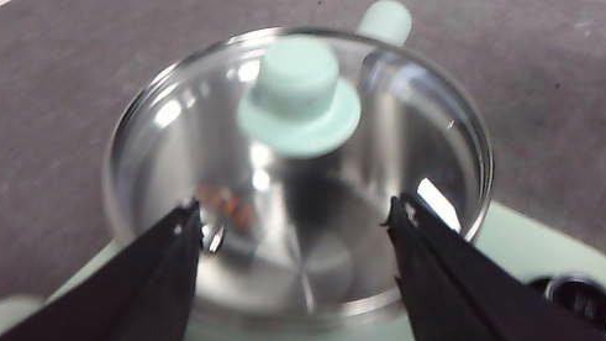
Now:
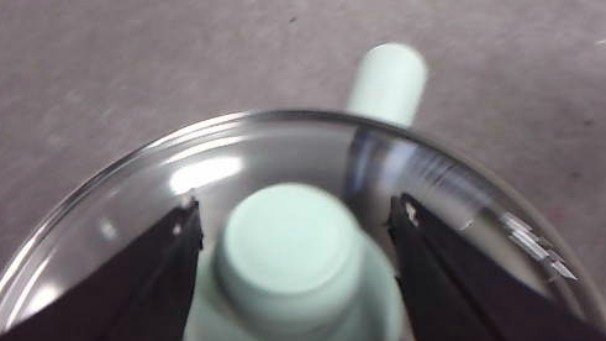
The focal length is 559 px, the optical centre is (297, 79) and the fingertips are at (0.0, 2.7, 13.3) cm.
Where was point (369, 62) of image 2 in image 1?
[370, 11]
